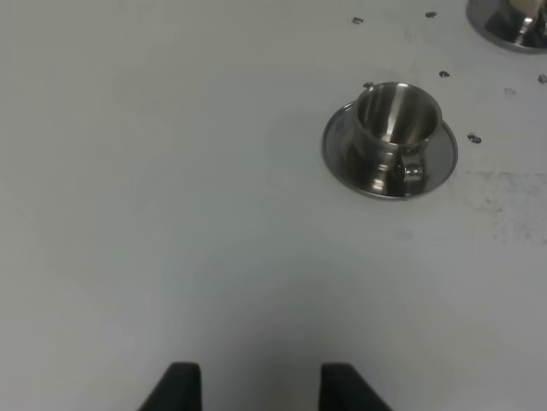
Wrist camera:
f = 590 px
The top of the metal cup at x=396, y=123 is 4 centimetres above the table.
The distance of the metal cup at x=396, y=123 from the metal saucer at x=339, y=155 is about 5 centimetres.
